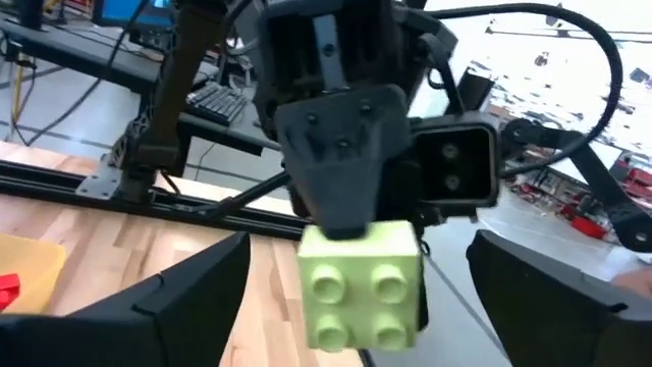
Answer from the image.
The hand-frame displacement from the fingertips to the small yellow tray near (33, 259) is 13.9 inches left, 6.0 inches down and 9.0 inches forward.
